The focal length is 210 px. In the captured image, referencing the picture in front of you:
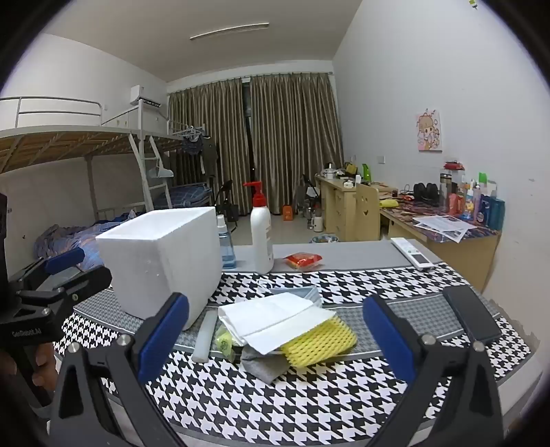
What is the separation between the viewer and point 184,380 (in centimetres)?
20.2

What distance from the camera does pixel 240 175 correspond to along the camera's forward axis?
12.312ft

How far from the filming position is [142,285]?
10.83 inches

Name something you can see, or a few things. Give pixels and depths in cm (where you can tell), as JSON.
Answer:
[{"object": "white cloth", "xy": [275, 317], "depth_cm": 24.4}, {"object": "white foam stick", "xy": [204, 335], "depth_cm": 26.7}, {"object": "grey rag", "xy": [264, 364], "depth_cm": 21.5}, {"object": "green bag", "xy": [225, 342], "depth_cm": 23.2}, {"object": "yellow mesh sleeve", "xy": [319, 340]}, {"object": "phone", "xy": [471, 317]}]

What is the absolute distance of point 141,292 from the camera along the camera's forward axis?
28.2 centimetres

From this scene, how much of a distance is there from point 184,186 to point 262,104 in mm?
2080

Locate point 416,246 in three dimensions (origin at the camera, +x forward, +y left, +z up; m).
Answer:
(0.516, -0.412, -0.035)

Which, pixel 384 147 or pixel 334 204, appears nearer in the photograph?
pixel 384 147

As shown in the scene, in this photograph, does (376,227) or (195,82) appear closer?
(376,227)

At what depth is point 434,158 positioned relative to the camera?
1.10 m

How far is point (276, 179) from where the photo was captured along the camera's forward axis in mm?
3752

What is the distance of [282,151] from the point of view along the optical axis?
359.6cm

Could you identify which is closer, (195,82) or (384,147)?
(384,147)

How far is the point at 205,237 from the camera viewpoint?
33.8 cm

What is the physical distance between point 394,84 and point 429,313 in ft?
6.68

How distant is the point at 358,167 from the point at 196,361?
307.9 cm

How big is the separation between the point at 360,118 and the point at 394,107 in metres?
0.99

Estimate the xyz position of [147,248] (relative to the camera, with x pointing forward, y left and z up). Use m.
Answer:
(0.247, 0.172, -0.018)
